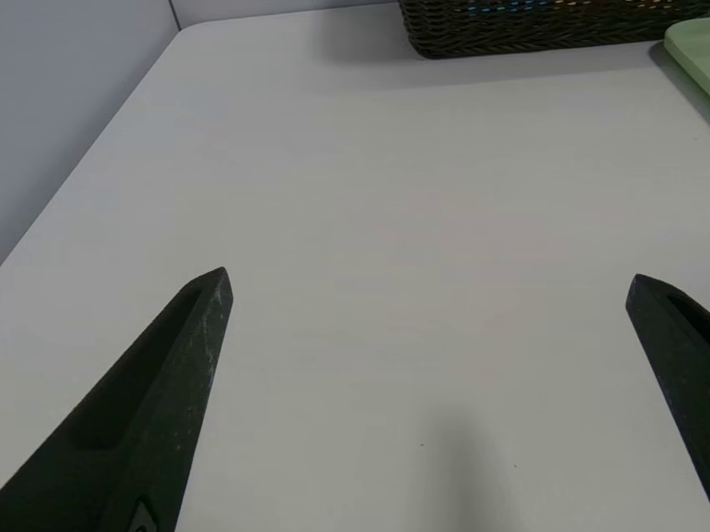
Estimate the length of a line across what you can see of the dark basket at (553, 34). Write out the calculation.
True size ≈ 20.4 cm
Edges: (406, 29), (666, 29)
Size in pixels = 666 - 406 = 260 px
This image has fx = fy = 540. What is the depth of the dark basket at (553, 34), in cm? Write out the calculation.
Depth = focal length × true size / size in pixels = 540 × 20.4 / 260 = 42.4 cm
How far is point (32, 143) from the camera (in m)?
0.346
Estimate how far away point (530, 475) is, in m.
0.182
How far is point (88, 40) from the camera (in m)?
0.410
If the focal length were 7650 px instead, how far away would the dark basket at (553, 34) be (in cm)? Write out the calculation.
Depth = focal length × true size / size in pixels = 7650 × 20.4 / 260 = 600.2 cm
